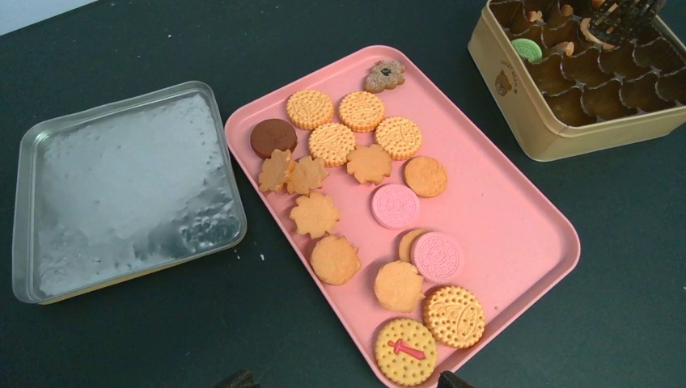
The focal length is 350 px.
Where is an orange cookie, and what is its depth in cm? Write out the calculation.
Position in the image: (370, 161)
Edges: (348, 162), (391, 165)
Size in pixels = √((391 - 348)² + (165 - 162)²) = 43 px
Physical size ≈ 4.0 cm
Distance from the camera = focal length · physical size / size in pixels = 350 · 4.0 / 43 = 32.6 cm
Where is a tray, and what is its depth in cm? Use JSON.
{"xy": [117, 220], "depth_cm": 31.1}
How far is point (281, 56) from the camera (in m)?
0.406
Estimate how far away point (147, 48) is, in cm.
40.4
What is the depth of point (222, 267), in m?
0.301
